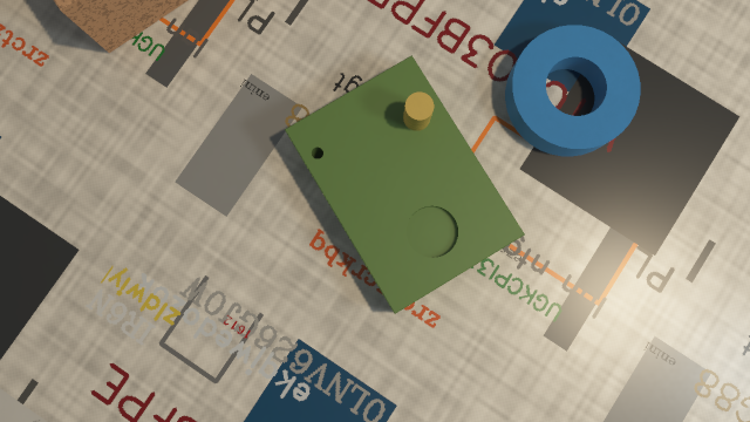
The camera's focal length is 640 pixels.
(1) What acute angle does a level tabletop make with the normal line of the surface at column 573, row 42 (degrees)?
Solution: 90 deg
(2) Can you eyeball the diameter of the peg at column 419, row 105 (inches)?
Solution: 0.5 in
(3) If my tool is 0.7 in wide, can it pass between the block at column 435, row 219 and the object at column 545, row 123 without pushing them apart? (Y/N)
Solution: Y
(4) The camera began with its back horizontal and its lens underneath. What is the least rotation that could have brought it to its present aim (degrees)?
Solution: 7 deg
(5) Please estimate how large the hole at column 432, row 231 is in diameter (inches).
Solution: 1.0 in
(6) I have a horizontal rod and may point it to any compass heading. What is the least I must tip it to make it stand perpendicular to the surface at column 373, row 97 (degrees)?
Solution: 90 deg
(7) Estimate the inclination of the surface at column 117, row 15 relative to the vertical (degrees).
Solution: 0 deg
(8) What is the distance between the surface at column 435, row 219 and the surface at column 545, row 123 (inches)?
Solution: 3.0 in
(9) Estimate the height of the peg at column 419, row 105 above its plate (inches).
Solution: 0.8 in
